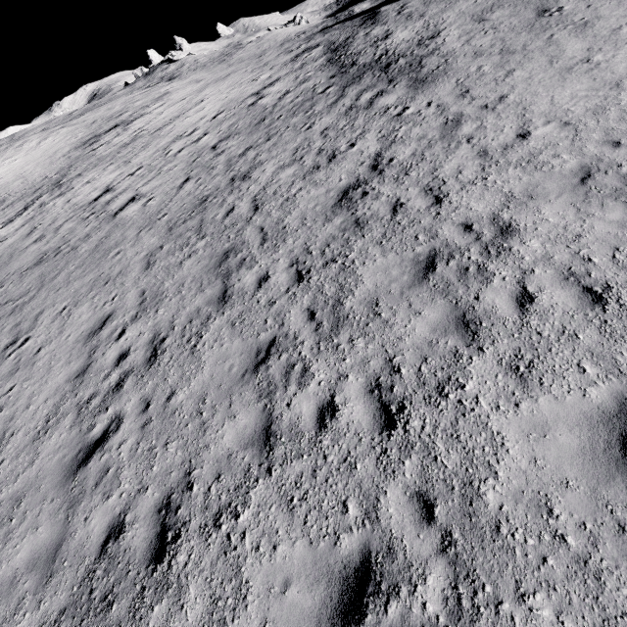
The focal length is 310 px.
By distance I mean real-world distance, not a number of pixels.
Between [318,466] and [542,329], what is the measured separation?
437cm

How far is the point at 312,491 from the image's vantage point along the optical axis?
4812mm

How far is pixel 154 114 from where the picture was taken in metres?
24.0

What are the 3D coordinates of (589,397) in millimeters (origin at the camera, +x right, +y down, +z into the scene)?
(3969, 1205, 4512)

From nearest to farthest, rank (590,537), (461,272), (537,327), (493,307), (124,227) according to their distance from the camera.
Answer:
(590,537)
(537,327)
(493,307)
(461,272)
(124,227)

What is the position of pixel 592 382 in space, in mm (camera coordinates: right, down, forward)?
(4101, 1016, 4613)

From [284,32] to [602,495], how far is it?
4546cm

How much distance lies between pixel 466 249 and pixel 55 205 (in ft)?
68.2

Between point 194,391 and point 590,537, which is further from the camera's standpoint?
point 194,391

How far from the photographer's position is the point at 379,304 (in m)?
6.66

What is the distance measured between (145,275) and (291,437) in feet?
25.3

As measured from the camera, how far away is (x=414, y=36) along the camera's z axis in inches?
646

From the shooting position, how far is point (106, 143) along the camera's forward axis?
2219 cm

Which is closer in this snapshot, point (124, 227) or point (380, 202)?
point (380, 202)

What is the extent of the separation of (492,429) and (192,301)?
7.50 metres

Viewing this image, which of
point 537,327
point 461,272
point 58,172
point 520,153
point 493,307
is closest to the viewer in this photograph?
point 537,327

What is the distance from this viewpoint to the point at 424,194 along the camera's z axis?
27.7 ft

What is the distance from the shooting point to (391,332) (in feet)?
20.2

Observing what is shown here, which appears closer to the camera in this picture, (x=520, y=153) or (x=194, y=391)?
(x=194, y=391)

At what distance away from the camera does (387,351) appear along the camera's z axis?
19.4 ft

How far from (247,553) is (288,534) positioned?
2.15ft

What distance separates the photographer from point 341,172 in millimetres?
10430

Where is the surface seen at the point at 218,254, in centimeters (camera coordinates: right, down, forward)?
(-292, -183, 968)
